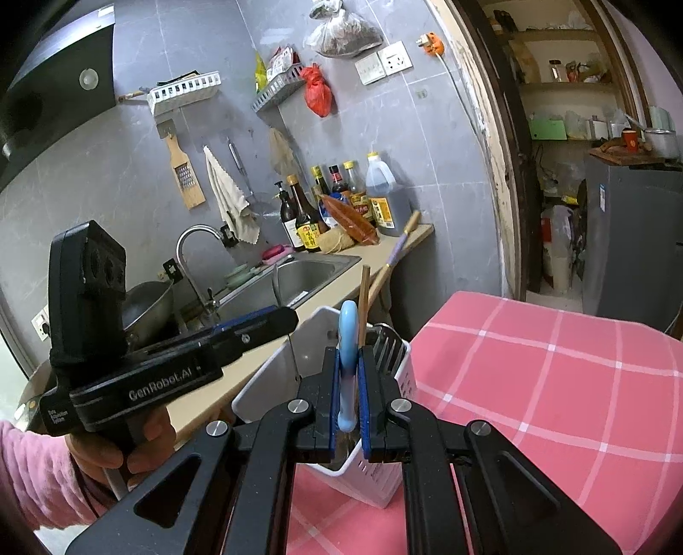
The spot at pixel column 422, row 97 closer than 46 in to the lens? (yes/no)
yes

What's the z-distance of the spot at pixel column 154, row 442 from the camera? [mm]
about 107 mm

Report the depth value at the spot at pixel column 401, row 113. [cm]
about 59.0 cm

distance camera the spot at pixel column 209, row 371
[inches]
about 3.9 in

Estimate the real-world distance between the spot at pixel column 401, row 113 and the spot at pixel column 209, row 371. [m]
about 0.741 m

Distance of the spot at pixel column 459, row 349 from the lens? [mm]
about 321 mm

